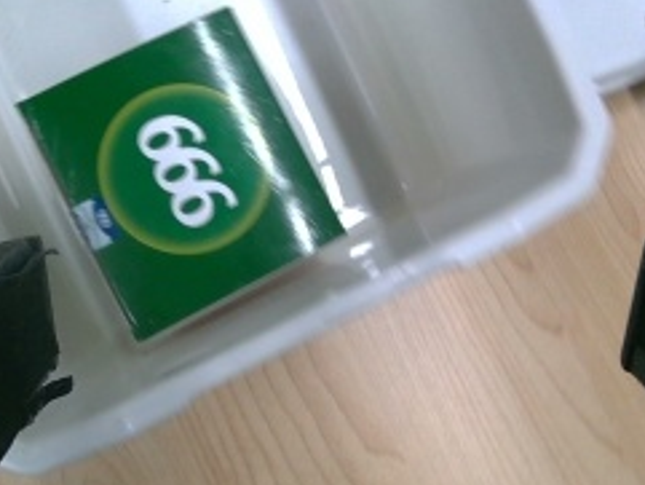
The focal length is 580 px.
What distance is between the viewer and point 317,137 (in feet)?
0.871

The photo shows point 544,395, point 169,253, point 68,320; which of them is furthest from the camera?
point 544,395

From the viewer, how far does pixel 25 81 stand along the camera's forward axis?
0.810ft

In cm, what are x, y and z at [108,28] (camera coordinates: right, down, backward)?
(-9.6, -9.6, -25.3)

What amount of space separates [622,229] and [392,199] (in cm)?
11.5

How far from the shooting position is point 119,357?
0.813 ft

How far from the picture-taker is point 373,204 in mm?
270

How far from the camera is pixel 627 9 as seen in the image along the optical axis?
0.851 ft

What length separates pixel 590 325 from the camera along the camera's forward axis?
285 millimetres

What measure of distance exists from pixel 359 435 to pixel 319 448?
19 mm

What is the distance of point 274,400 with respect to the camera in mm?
262

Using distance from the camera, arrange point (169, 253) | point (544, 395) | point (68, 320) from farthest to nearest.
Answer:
point (544, 395)
point (68, 320)
point (169, 253)

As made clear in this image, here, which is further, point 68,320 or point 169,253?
point 68,320

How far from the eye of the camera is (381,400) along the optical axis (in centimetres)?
27.0

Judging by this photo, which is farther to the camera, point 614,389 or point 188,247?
point 614,389

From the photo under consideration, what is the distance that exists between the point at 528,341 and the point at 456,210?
0.233 feet

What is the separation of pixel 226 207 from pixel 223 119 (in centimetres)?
3.1

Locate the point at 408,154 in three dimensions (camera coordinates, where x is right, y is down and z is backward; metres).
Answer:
(0.039, -0.041, -0.272)

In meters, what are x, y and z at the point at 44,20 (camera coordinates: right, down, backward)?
(-0.124, -0.099, -0.249)

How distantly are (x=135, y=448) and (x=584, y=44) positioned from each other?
0.264m

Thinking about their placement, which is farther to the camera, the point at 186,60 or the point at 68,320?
the point at 68,320

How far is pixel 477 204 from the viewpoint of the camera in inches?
10.75
